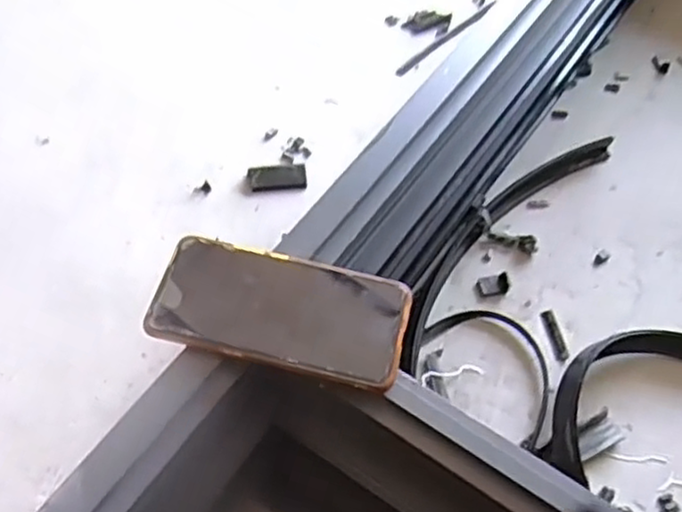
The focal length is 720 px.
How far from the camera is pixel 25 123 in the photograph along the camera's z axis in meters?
0.845

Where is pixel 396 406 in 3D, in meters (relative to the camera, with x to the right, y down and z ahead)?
(0.033, 0.091, 0.434)

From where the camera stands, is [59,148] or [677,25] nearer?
[59,148]

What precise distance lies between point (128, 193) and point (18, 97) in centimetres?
21.3

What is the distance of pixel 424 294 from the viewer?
2.388 feet

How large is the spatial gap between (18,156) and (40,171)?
0.036m

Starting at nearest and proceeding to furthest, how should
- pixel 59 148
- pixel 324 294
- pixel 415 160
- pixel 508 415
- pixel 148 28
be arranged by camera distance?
pixel 324 294
pixel 415 160
pixel 508 415
pixel 59 148
pixel 148 28

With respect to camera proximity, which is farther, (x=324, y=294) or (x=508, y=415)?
(x=508, y=415)

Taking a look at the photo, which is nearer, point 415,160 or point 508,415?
point 415,160

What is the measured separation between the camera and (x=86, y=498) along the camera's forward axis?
39.1cm

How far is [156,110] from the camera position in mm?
871

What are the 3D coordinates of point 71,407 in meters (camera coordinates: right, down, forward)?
(-0.254, 0.143, 0.669)

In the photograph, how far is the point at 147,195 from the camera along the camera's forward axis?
79.9 cm

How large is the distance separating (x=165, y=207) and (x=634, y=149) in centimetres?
57.0

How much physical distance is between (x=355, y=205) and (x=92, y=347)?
0.337 m

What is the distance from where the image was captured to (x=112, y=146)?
0.836 meters

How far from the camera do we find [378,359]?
43.3 cm

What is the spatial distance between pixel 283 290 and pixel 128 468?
0.460ft

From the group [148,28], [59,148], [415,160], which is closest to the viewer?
[415,160]

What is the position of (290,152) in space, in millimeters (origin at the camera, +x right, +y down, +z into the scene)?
(-61, -124, 851)

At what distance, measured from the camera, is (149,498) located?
42.2 cm

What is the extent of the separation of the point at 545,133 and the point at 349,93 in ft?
0.815

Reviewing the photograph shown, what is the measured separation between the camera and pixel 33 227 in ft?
2.500
